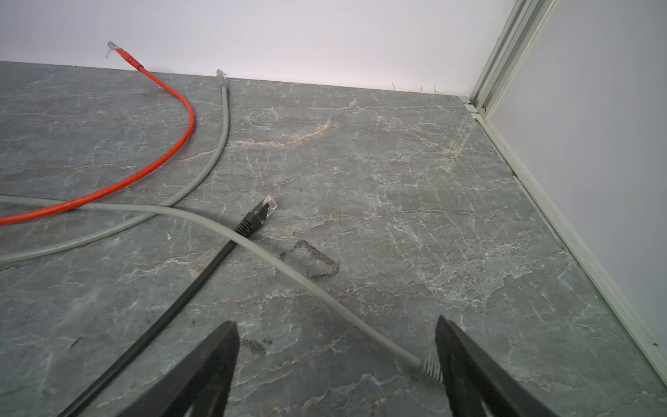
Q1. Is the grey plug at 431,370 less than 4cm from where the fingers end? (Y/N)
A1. N

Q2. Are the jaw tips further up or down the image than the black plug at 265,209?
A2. In the image, the jaw tips appear further down.

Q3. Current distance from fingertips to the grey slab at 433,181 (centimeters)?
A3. Distance is 20.7cm.

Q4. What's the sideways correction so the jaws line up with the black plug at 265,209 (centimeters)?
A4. Close to 5.9cm to the left.

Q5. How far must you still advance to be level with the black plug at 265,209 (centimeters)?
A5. Roughly 11.5cm.

